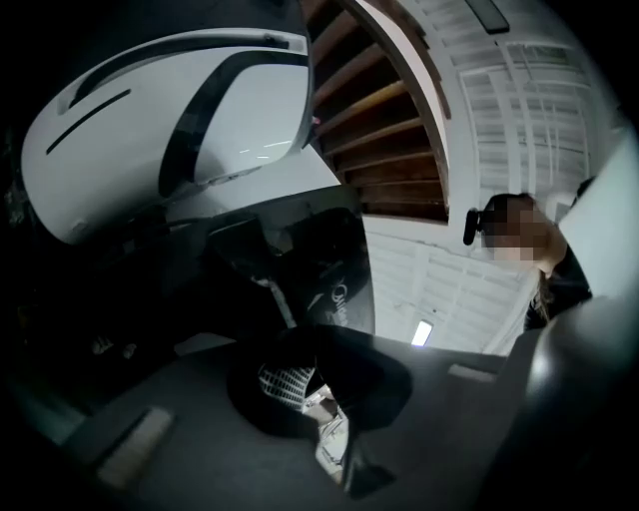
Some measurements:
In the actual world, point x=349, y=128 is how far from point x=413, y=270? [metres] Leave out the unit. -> 2.06
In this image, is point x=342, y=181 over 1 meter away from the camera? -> yes
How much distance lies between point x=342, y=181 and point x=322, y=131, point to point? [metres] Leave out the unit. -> 0.71
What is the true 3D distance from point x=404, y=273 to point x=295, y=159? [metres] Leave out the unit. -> 2.30
